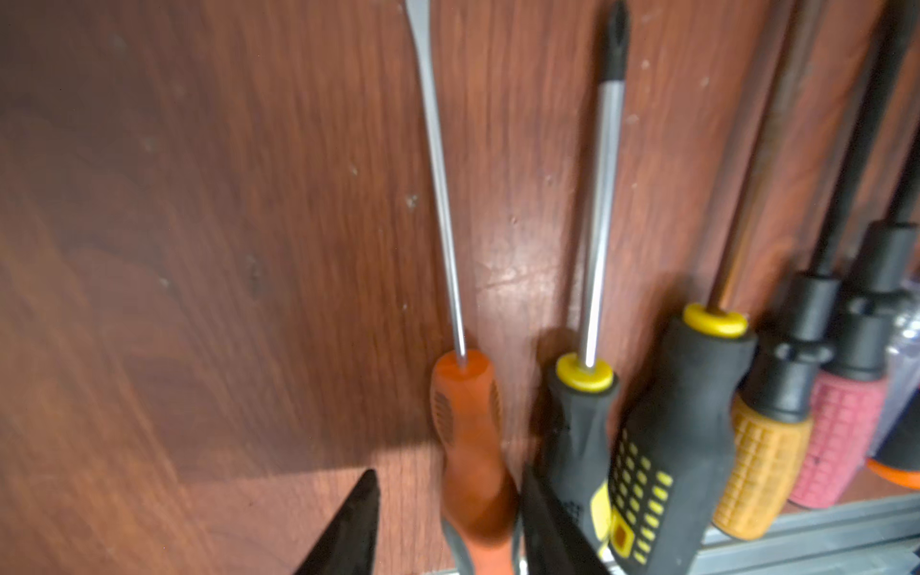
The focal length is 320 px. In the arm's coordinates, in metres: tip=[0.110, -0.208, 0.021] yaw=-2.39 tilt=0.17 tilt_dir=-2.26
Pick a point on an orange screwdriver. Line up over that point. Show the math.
Orange screwdriver: at (477, 484)
Where the gripper would land: (455, 474)
Gap right in the picture: about 0.004 m
Gap up in the picture: about 0.006 m (measured in the arm's xy plane; from this camera angle, the point appears below the landing spot)
Picture right, in the arm's axes = (cos(yaw), sin(yaw)) = (cos(-2.39), sin(-2.39)) = (-0.731, -0.683)
Picture up, in the arm's axes = (-sin(yaw), cos(yaw)) = (0.683, -0.731)
Move = gap right * picture right + gap up * picture up = 0.004 * (-0.731, -0.683) + 0.006 * (0.683, -0.731) = (0.001, -0.007) m
Target = tip + move = (0.110, -0.208) + (0.001, -0.007) = (0.111, -0.215) m
Distance to move = sqrt(0.001^2 + (-0.007)^2) = 0.007 m
Already lined up (within 0.02 m)? 0.007 < 0.02, so yes
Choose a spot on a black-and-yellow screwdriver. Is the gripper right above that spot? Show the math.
Black-and-yellow screwdriver: at (582, 386)
Where the gripper would land: (455, 474)
Gap right in the picture: about 0.033 m
Gap up in the picture: about 0.028 m
Picture right, in the arm's axes = (cos(yaw), sin(yaw)) = (cos(-2.39), sin(-2.39)) = (-0.731, -0.683)
Picture up, in the arm's axes = (-sin(yaw), cos(yaw)) = (0.683, -0.731)
Move = gap right * picture right + gap up * picture up = 0.033 * (-0.731, -0.683) + 0.028 * (0.683, -0.731) = (-0.005, -0.043) m
Target = tip + move = (0.110, -0.208) + (-0.005, -0.043) = (0.105, -0.251) m
Distance to move = sqrt((-0.005)^2 + (-0.043)^2) = 0.043 m
Lined up (within 0.02 m)? 0.043 >= 0.02, so no
